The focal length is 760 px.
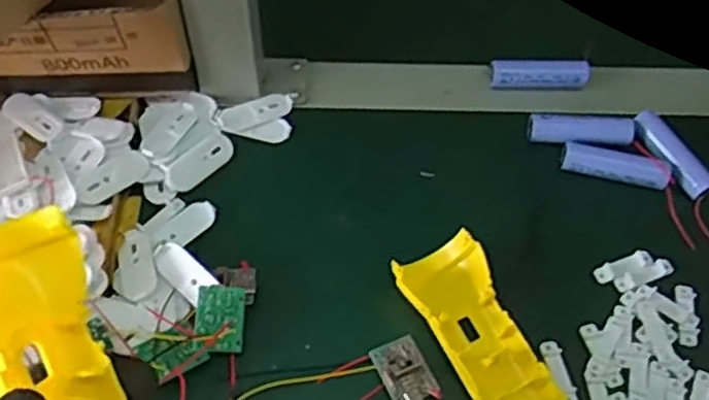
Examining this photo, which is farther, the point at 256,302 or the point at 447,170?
the point at 447,170

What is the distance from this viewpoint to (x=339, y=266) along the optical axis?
0.449 m

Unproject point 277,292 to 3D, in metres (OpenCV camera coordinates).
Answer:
(-0.044, 0.053, 0.438)

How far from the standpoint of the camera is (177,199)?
459 millimetres

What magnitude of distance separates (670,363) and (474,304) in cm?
11.1

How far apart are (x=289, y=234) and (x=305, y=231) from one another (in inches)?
0.40

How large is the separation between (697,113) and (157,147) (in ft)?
1.139

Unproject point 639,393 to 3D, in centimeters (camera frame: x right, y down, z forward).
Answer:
(15.4, 10.4, 40.8)

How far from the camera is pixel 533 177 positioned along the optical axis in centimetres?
47.6

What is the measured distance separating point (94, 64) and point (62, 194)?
80 mm

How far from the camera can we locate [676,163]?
466 mm

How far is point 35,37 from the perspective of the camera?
0.426 metres

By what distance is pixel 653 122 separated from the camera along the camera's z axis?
479mm

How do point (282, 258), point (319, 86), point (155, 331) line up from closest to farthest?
point (155, 331) < point (282, 258) < point (319, 86)

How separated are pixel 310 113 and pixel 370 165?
0.177ft

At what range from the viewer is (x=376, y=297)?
43.9 centimetres

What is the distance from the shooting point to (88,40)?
431mm

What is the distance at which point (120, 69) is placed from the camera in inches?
17.89

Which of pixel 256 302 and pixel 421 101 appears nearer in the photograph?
pixel 256 302

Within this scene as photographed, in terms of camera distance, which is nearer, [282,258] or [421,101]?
[282,258]

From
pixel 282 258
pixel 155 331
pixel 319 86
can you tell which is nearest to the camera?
pixel 155 331

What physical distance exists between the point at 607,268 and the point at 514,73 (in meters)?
0.143

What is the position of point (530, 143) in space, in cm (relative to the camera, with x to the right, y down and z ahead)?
(11.3, -3.6, 48.6)
